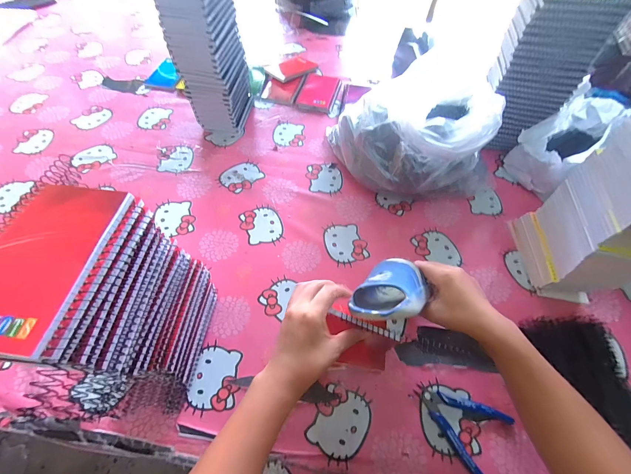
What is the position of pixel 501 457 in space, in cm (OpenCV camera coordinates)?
(23.2, 27.4, 36.5)

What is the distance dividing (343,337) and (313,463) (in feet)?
0.55

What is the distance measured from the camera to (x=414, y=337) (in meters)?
0.44

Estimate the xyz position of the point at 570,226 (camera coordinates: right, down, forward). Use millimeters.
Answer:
(370, -15, 425)

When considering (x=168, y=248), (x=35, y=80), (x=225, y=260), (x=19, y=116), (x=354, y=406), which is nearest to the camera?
(x=168, y=248)

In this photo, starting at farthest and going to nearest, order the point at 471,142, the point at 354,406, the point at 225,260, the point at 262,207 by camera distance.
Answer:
1. the point at 262,207
2. the point at 225,260
3. the point at 471,142
4. the point at 354,406

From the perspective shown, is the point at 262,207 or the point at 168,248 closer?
the point at 168,248

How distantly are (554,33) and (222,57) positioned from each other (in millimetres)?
557

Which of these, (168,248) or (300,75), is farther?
(300,75)

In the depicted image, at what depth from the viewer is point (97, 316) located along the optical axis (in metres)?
0.22

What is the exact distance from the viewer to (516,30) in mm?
495

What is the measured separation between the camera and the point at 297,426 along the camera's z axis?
0.38 meters

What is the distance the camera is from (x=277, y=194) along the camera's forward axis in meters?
0.58

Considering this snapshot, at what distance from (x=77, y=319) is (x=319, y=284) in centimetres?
22.2

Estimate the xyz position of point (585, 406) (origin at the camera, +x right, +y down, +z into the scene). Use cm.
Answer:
(26.8, 16.8, 29.1)

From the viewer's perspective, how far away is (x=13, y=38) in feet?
2.84

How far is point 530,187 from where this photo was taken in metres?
0.59

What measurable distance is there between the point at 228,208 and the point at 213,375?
0.29 metres

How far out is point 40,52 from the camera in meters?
0.84

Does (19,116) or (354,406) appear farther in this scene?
(19,116)

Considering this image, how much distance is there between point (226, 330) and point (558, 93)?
70.4 cm

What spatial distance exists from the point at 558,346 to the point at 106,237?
572 mm

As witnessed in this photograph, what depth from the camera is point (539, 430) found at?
1.009 ft
